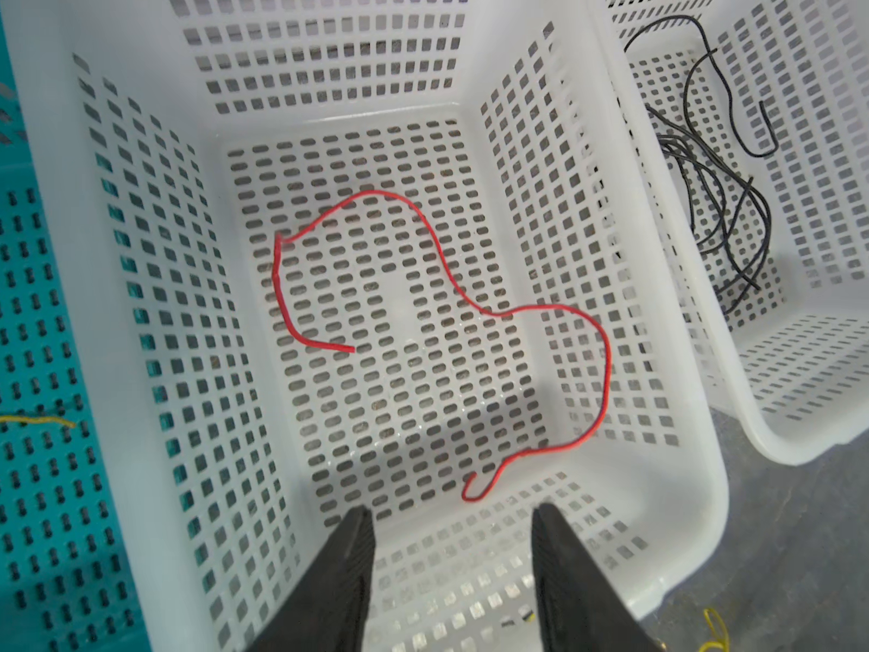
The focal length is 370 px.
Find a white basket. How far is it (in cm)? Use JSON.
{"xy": [224, 112], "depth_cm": 23.6}
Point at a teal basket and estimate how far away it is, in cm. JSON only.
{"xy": [25, 580], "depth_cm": 20.3}
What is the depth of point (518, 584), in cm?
18.7
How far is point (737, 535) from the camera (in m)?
0.32
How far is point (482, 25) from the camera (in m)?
0.24
